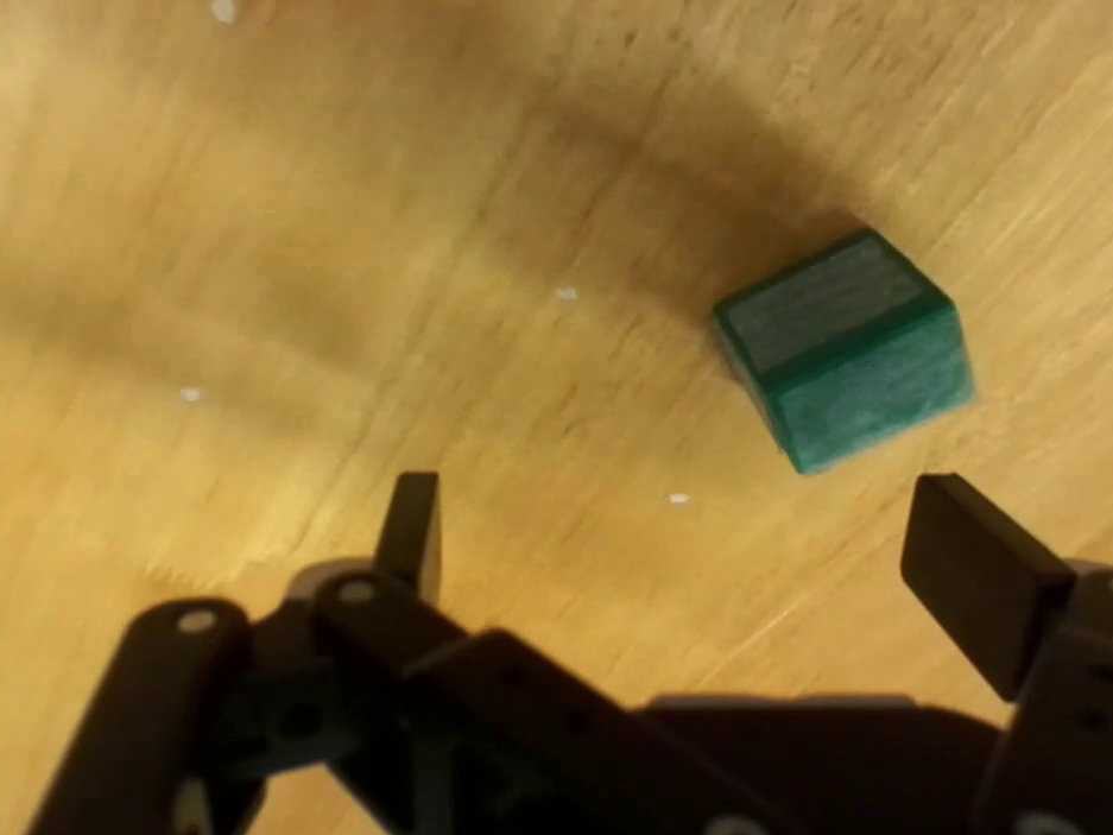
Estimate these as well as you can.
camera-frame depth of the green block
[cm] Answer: 17.6 centimeters.
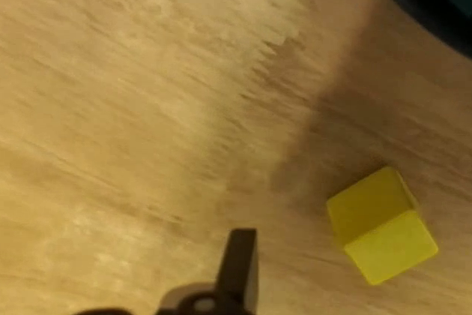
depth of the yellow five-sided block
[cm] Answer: 18.6 centimeters.
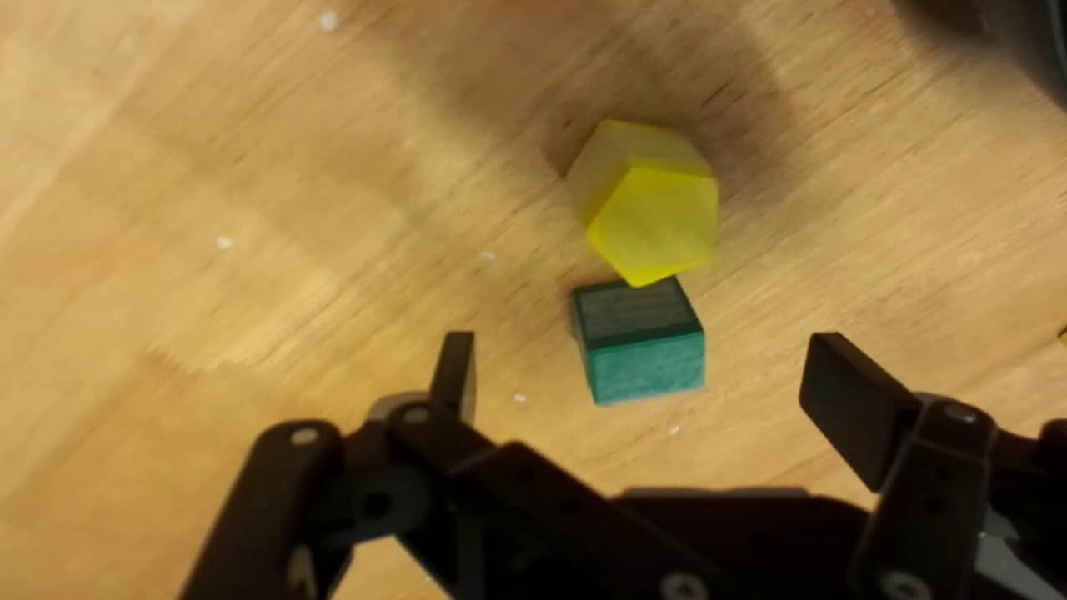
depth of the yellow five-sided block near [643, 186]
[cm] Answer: 16.3 centimeters.
